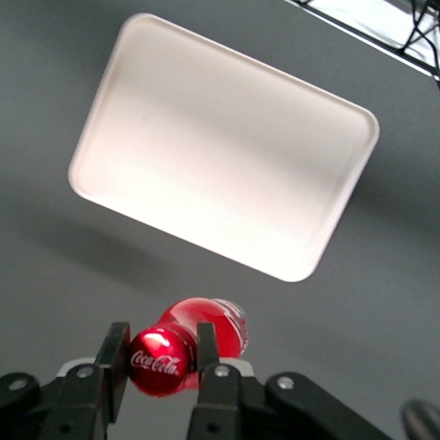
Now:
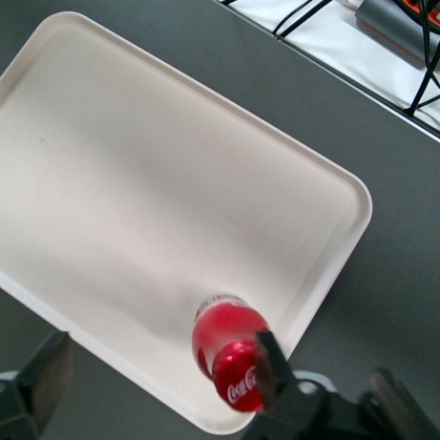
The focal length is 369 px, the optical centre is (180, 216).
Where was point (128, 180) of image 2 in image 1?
[210, 137]
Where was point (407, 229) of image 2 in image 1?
[400, 138]
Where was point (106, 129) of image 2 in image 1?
[188, 102]
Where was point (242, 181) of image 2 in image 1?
[288, 124]
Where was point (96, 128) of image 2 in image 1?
[181, 103]
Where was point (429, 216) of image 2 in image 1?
[414, 126]
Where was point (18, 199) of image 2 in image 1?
[138, 164]
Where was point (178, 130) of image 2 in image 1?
[239, 94]
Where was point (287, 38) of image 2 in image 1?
[309, 4]
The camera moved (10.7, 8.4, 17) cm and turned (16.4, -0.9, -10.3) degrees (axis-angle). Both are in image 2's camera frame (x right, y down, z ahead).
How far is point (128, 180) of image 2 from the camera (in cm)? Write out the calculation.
Same point in image 1: (210, 137)
Lens distortion: small
Without the rotation = (210, 137) rotated by (-16.4, 0.9, 10.3) degrees = (219, 250)
Shift in x = 219 - 128 = 91 px
Pixels from centre = 219 - 180 = 39 px
Depth = (focal length × move right - pixels from centre × move ahead) / shift = (369 × 10.7 - 39 × 17) / 91 = (3948.3 - 663) / 91 = 3285.3 / 91 = 36.1 cm
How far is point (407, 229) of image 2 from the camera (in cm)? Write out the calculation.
Same point in image 1: (400, 138)
Lens distortion: small
Without the rotation = (400, 138) rotated by (-16.4, 0.9, 10.3) degrees = (408, 285)
Shift in y = 285 - 229 = 56 px
Pixels from centre = 285 - 216 = 69 px
Depth = (focal length × move down - pixels from centre × move ahead) / shift = (369 × 8.4 - 69 × 17) / 56 = (3099.6 - 1173) / 56 = 1926.6 / 56 = 34.4 cm
